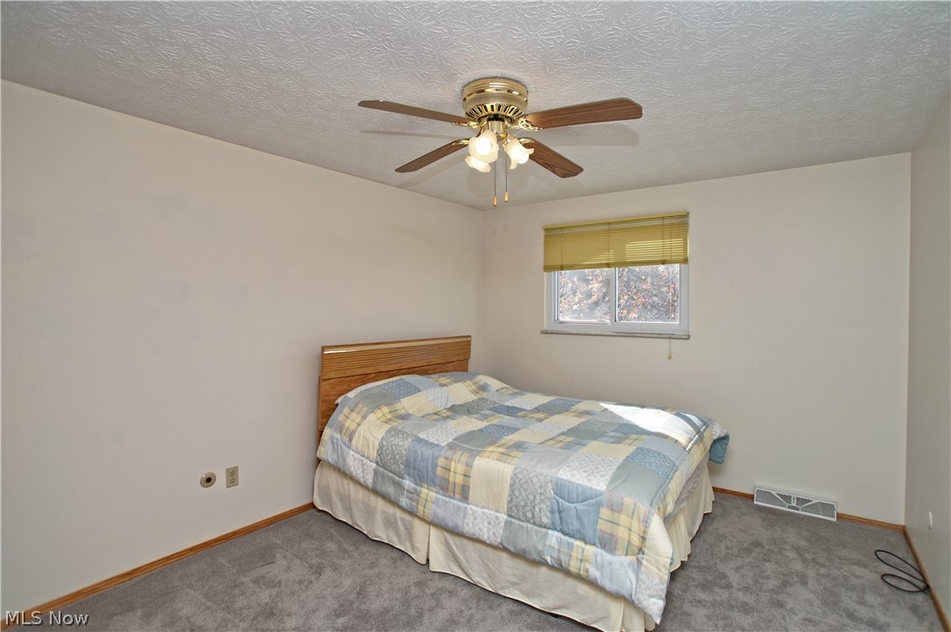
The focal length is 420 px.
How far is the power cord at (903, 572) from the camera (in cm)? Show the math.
Endpoints: (874, 557), (929, 585)
Real span ~ 32.6 cm
Span in pixels = sqrt((929 - 874)**2 + (585 - 557)**2) = 62 px
Depth = focal length * real span / span in pixels = 420 * 32.6 / 62 = 220.8 cm
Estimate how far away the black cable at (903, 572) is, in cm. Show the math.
Endpoints: (874, 557), (929, 586)
Real span ~ 32.9 cm
Span in pixels = sqrt((929 - 874)**2 + (586 - 557)**2) = 62 px
Depth = focal length * real span / span in pixels = 420 * 32.9 / 62 = 222.9 cm
